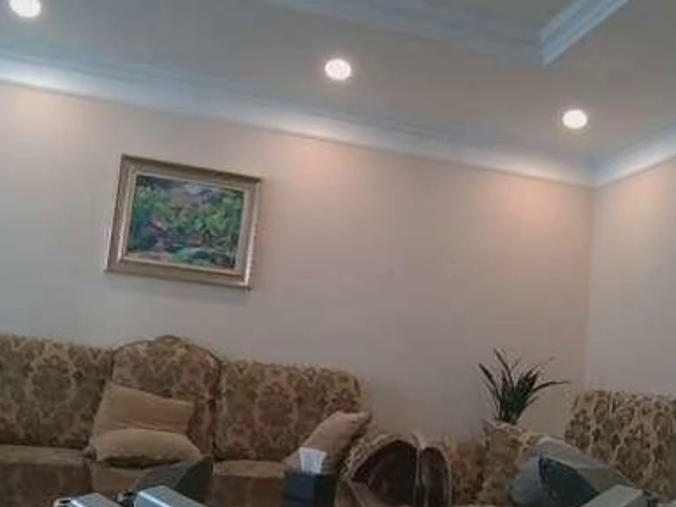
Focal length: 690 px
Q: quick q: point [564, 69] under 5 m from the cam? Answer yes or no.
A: yes
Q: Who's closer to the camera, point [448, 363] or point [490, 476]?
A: point [490, 476]
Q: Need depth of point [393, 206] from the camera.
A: 4.29 m
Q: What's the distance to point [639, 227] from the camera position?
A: 4.18 m
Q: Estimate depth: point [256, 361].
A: 3.92 m
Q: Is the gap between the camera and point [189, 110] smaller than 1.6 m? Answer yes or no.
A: no
